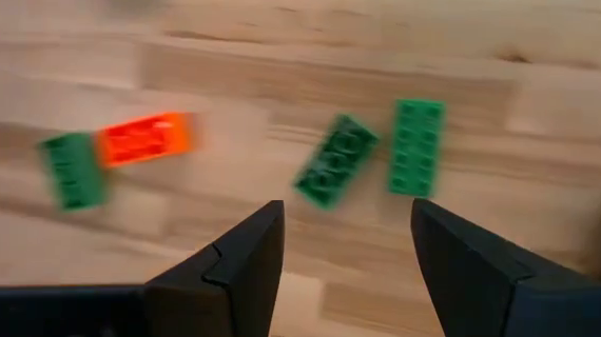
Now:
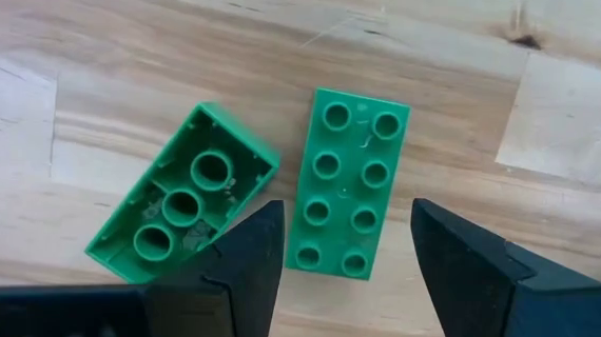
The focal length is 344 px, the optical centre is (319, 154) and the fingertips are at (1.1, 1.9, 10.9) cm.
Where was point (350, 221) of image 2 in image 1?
[419, 163]
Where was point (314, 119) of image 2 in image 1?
[397, 113]
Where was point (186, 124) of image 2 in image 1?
[331, 125]
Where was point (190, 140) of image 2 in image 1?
[334, 132]
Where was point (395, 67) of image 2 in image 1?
[438, 83]
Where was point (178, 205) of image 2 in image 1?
[332, 162]
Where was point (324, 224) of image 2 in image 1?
[406, 166]
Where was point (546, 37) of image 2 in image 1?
[530, 55]
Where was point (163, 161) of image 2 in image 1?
[322, 144]
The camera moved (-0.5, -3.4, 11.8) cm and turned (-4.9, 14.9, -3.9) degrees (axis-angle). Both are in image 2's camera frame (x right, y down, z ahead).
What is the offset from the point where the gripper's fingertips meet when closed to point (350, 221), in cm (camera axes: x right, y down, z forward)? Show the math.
In image 1: (419, 163)
Lens distortion: small
With the camera's turn undone = (419, 163) rotated by (4.9, -14.9, 3.9) degrees = (327, 137)
Shift in y = 137 − 221 = -84 px
Pixels from centre = 137 − 154 = -17 px
Depth = (focal length × move down − pixels from centre × move ahead) ÷ shift = (344 × (-3.4) − (-17) × 11.8) ÷ (-84) = (-1169.6 − (-200.6)) ÷ (-84) = -969 ÷ (-84) = 11.5 cm
Right of the camera = (x − centre x) × depth ÷ focal length = (350 − 319) × 11.5 ÷ 344 = 1.0 cm
Down from the camera = (y − centre y) × depth ÷ focal length = (221 − 154) × 11.5 ÷ 344 = 2.2 cm
From the fingertips = (right, down, depth) − fingertips = (1.0, 2.2, 11.5) − (1.1, 1.9, 10.9) = (-0.1, 0.3, 0.6) cm
Would the fingertips close on that exact spot? yes
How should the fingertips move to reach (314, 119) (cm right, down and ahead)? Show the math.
In image 1: (397, 113)
Lens distortion: small
With the camera's turn undone = (397, 113) rotated by (4.9, -14.9, 3.9) degrees = (310, 86)
Shift in y = 86 − 119 = -33 px
Pixels from centre = 86 − 154 = -68 px
Depth = (focal length × move down − pixels from centre × move ahead) ÷ shift = (344 × (-3.4) − (-68) × 11.8) ÷ (-33) = (-1169.6 − (-802.4)) ÷ (-33) = -367.2 ÷ (-33) = 11.1 cm
Right of the camera = (x − centre x) × depth ÷ focal length = (314 − 319) × 11.1 ÷ 344 = -0.2 cm
Down from the camera = (y − centre y) × depth ÷ focal length = (119 − 154) × 11.1 ÷ 344 = -1.1 cm
From the fingertips = (right, down, depth) − fingertips = (-0.2, -1.1, 11.1) − (1.1, 1.9, 10.9) = (-1.3, -3.0, 0.2) cm
Would the fingertips close on that exact spot? no
